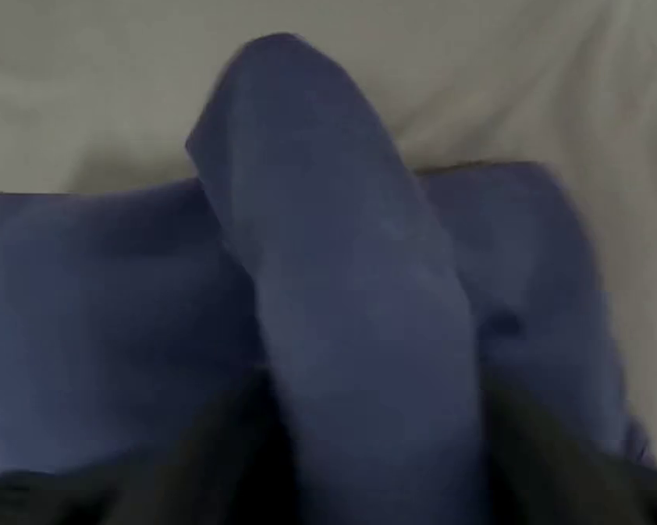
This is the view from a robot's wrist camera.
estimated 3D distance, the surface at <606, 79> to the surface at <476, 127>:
6.7 cm
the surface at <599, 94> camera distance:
15.3 cm
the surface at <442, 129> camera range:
15.5 cm
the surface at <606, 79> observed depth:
15.1 cm
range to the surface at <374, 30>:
16.0 cm
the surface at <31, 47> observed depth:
17.2 cm
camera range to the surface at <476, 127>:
15.4 cm
